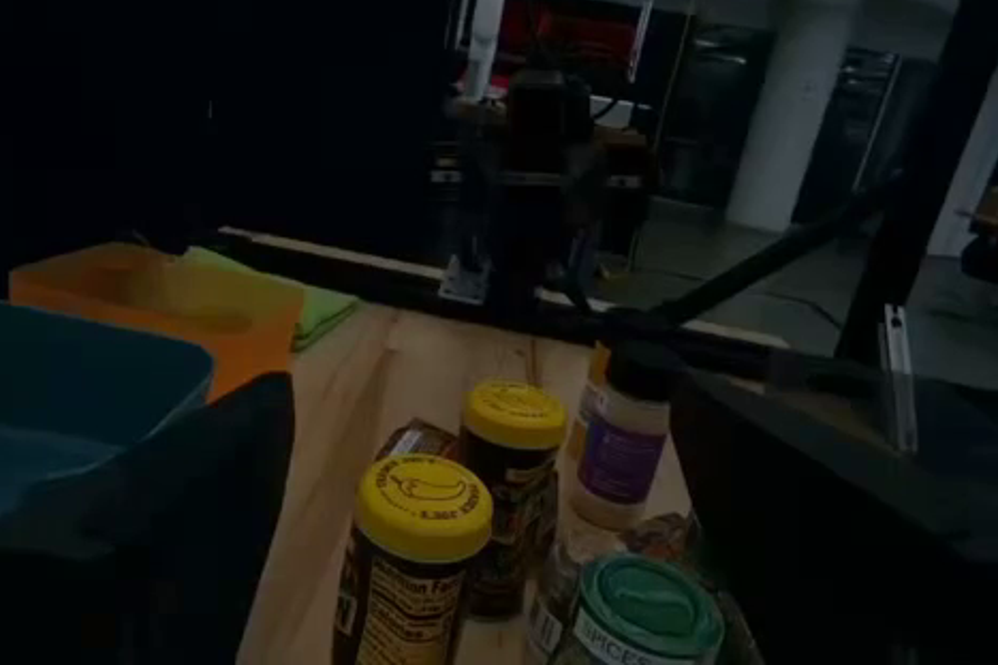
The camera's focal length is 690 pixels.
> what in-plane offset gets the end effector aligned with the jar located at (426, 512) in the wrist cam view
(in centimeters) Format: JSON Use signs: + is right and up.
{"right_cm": -1.1, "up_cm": -10.2}
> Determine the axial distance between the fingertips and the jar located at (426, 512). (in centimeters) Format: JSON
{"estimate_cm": 10.5}
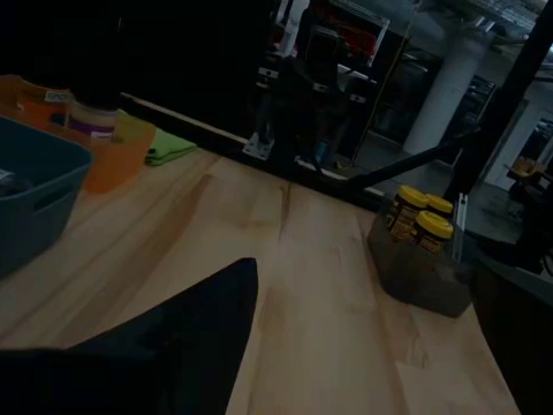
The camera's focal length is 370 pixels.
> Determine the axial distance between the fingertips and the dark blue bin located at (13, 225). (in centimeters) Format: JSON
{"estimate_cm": 14.4}
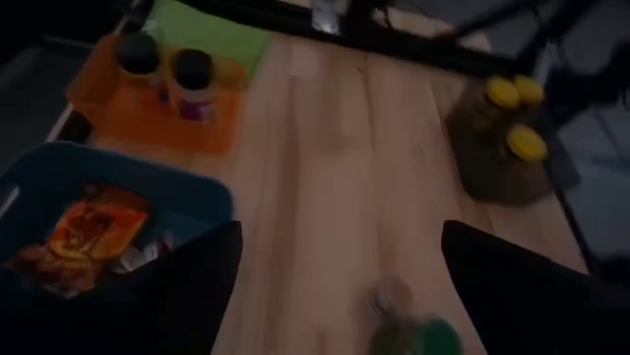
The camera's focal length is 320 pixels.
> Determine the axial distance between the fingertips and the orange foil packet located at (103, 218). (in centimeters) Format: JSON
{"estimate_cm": 19.0}
